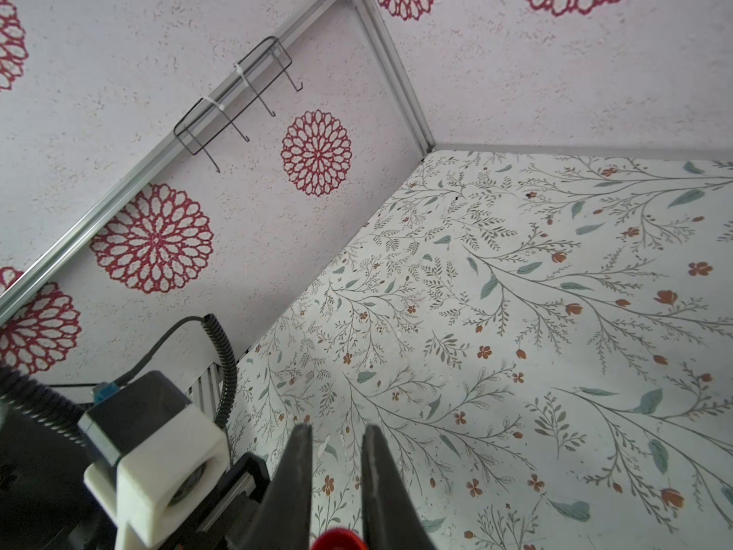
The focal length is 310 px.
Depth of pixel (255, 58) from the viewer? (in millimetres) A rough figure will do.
Estimated at 530 mm.
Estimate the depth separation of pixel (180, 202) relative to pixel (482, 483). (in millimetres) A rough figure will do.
Roughly 247 mm.
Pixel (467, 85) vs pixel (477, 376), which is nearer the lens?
Pixel (477, 376), I think.
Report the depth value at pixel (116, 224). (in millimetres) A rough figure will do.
Maybe 517 mm.
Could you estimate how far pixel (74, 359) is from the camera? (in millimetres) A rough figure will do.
That's 551 mm.
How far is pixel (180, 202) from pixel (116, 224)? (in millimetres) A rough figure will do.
Straight line: 115 mm.
